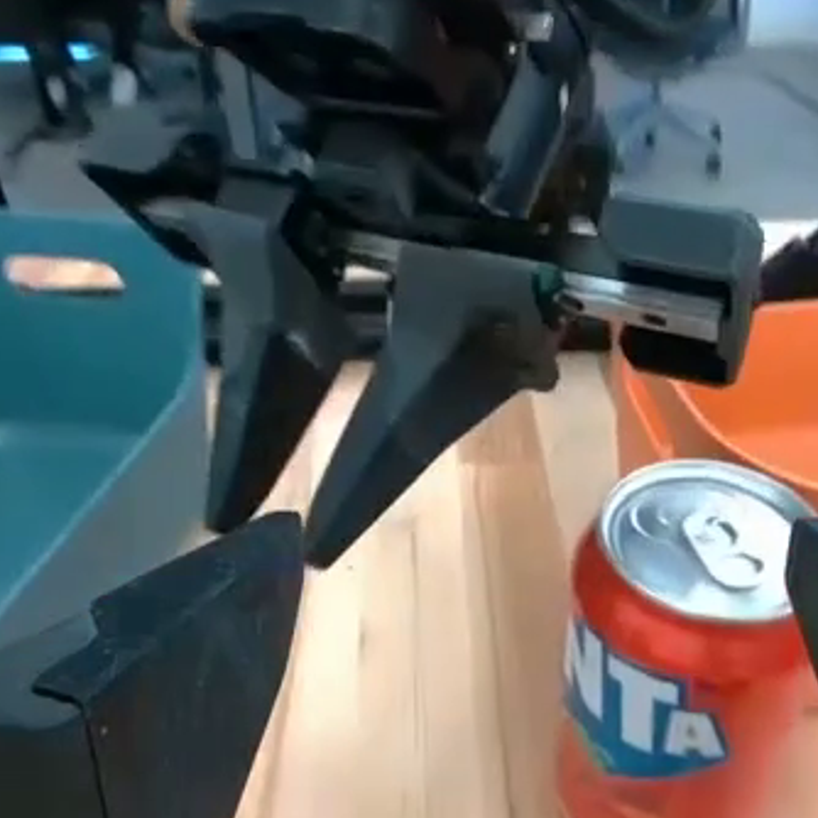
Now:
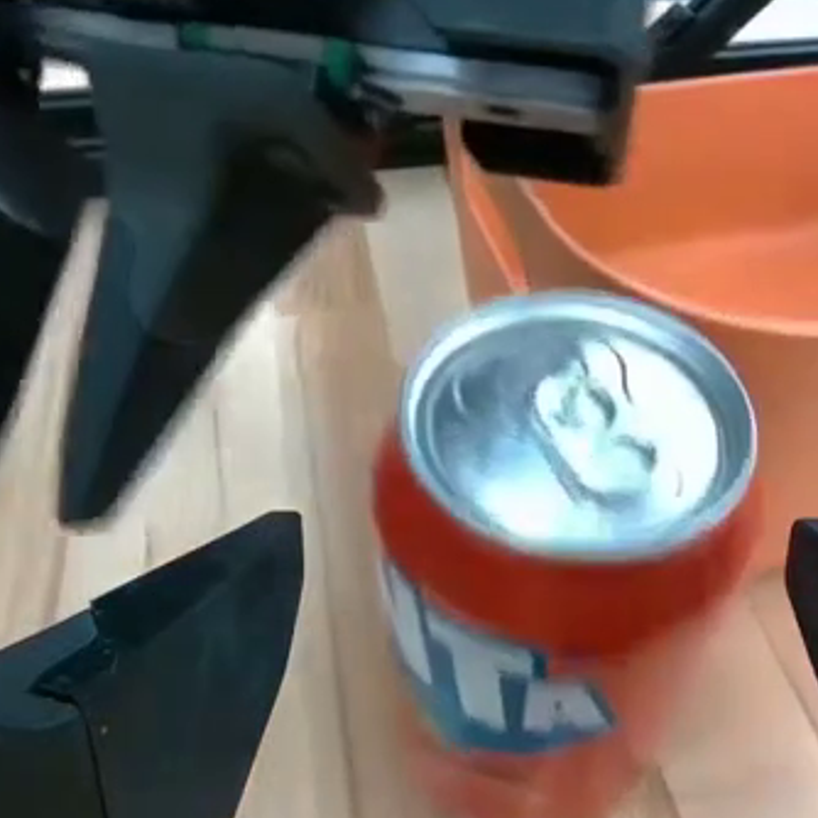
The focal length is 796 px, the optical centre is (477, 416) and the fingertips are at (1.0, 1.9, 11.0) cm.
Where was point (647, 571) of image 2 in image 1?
[756, 635]
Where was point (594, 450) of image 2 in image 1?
[722, 559]
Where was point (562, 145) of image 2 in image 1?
[693, 348]
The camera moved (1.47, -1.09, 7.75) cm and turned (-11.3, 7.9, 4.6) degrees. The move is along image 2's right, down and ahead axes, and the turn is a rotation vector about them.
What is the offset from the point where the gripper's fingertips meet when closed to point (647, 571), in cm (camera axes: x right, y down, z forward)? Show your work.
Match in image 1: (756, 635)
Lens distortion: small
With the camera's turn undone = (756, 635) rotated by (11.3, -7.9, -4.6) degrees = (640, 451)
Parallax in y = 451 - 571 = -120 px
Pixels from centre = 451 - 416 = 35 px
Depth = (focal length * move down - pixels from centre * move ahead) / parallax = (796 * (-1.09) - 35 * 7.75) / (-120) = (-867.64 - 271.25) / (-120) = -1138.89 / (-120) = 9.5 cm
Right of the camera = (x - centre x) * depth / focal length = (647 - 477) * 9.5 / 796 = 2.0 cm
Down from the camera = (y - centre y) * depth / focal length = (571 - 416) * 9.5 / 796 = 1.8 cm
From the fingertips = (right, down, depth) - fingertips = (2.0, 1.8, 9.5) - (1.0, 1.9, 11.0) = (1.0, -0.1, -1.5) cm
Between the fingers? yes
